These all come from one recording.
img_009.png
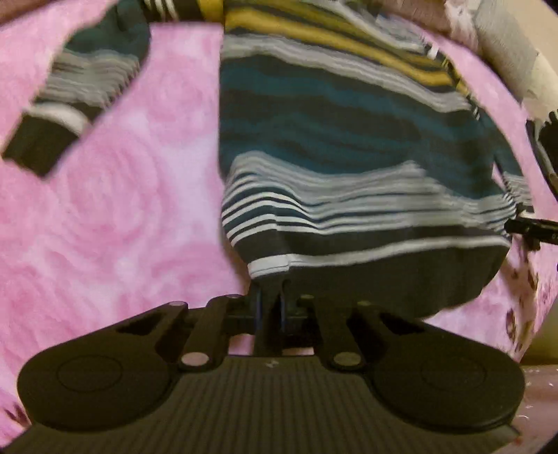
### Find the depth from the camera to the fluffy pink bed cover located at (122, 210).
About 177 millimeters

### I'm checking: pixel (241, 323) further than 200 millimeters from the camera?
No

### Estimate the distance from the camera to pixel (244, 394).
About 50 millimeters

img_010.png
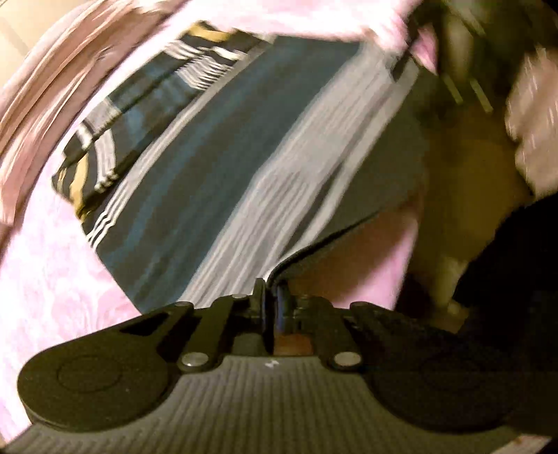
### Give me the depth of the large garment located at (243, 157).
About 261 millimeters

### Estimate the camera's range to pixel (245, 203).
About 242 millimeters

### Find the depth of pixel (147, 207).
About 273 millimeters

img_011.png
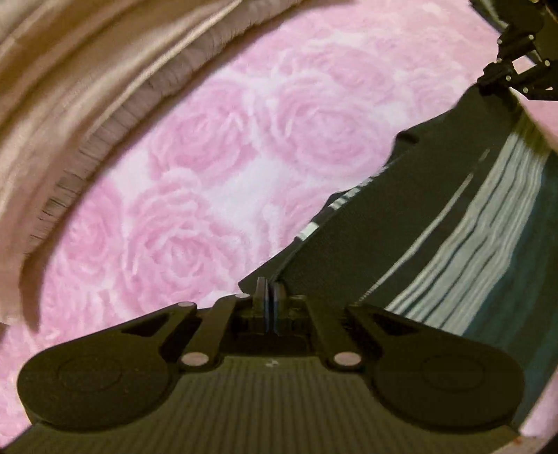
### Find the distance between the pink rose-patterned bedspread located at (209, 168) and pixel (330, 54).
About 205 millimeters

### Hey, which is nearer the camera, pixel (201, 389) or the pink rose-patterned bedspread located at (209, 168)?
Pixel (201, 389)

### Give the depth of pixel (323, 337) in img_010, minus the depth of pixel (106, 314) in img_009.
-82 millimeters

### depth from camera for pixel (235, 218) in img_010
About 240 millimeters

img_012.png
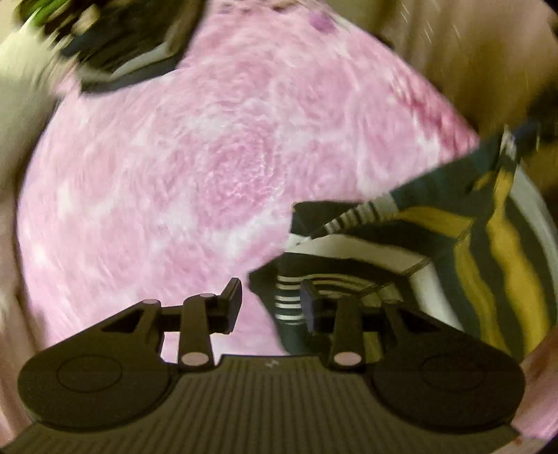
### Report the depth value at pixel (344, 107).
About 290 millimeters

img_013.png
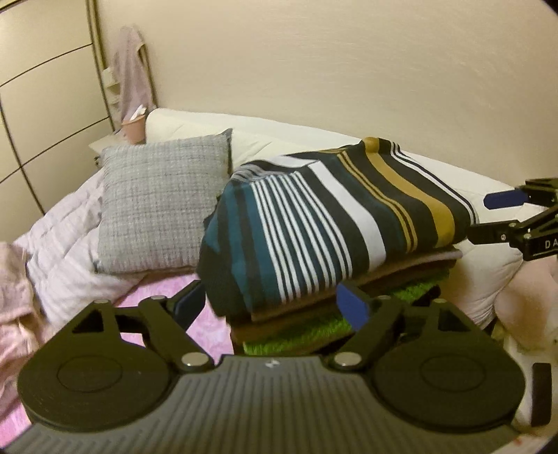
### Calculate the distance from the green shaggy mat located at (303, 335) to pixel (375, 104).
About 558 millimeters

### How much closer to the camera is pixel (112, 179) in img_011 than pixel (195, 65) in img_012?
141 millimeters

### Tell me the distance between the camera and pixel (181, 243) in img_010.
About 248 millimeters

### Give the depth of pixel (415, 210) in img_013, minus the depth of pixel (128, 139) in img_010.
-123 millimeters

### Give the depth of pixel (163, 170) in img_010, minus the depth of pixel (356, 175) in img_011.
82 millimeters

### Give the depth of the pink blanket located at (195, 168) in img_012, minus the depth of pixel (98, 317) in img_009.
169 millimeters

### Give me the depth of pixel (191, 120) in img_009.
About 213 millimeters

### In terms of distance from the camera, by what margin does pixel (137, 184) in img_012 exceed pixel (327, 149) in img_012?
About 58 millimeters

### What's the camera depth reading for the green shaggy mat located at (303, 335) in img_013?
About 233 millimeters

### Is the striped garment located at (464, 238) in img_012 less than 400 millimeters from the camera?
Yes

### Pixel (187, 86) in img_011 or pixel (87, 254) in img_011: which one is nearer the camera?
Pixel (87, 254) in img_011

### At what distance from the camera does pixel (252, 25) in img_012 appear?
About 360 millimeters

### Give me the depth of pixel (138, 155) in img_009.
About 191 millimeters

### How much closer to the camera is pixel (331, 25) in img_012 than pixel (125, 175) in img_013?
253 millimeters

